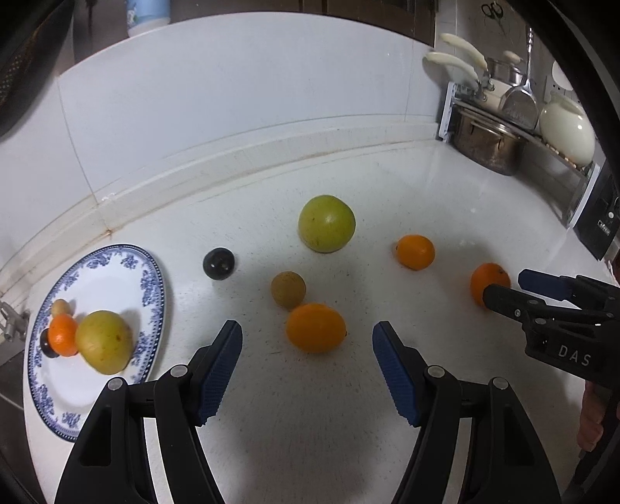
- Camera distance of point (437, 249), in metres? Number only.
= 0.223
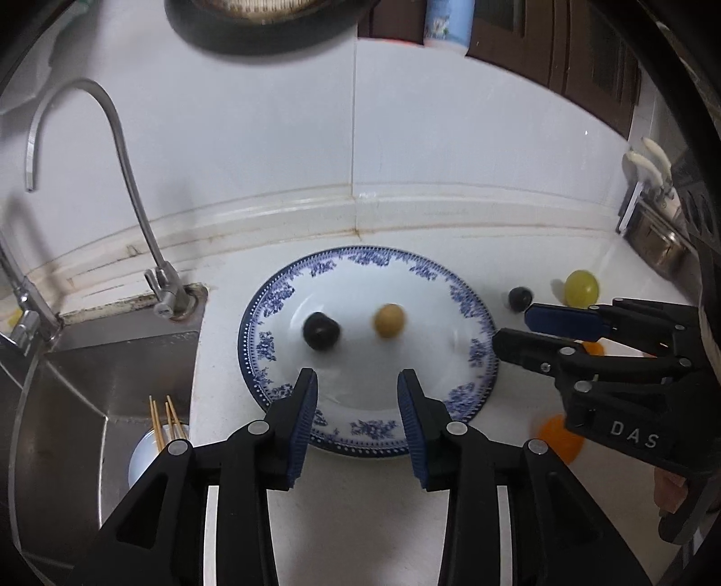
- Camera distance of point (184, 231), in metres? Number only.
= 0.291
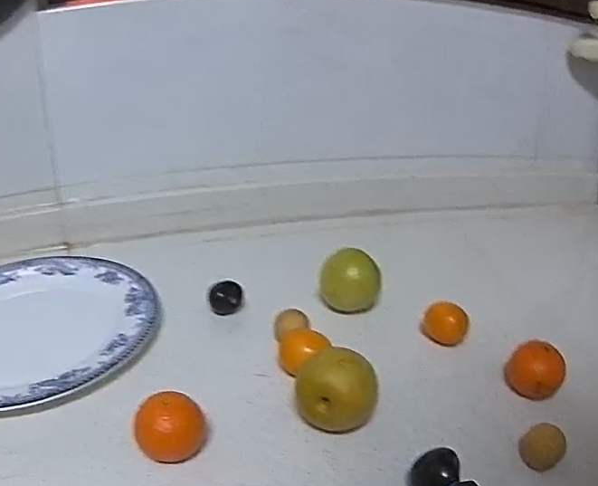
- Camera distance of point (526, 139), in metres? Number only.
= 0.687
